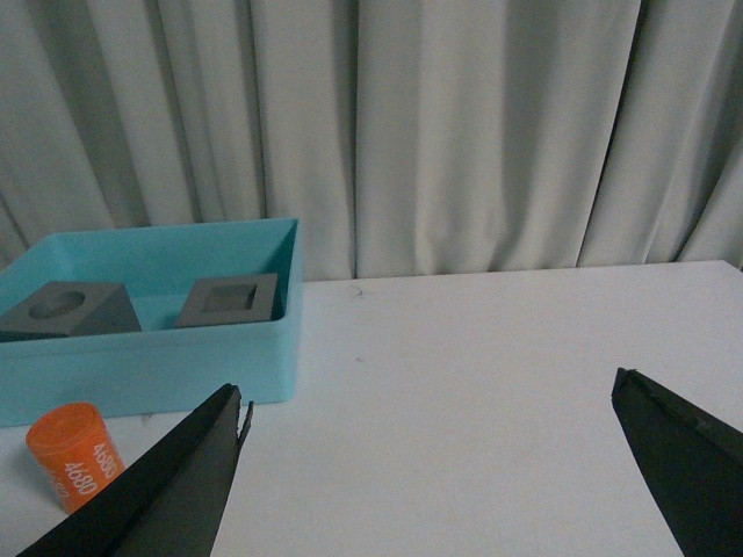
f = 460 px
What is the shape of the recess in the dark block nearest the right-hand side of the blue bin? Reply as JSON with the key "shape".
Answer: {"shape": "square"}
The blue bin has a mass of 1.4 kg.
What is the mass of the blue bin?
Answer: 1.4 kg
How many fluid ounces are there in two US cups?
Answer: Two US cups contain 16 US fluid ounces.
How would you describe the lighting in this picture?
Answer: Soft and fairly dim
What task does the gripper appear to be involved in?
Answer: It seems to be sorting or picking up objects around a bin on a table.
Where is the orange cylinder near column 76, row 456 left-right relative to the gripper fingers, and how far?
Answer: Left by 22.1cm
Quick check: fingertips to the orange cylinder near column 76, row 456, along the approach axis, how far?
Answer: 14.6cm
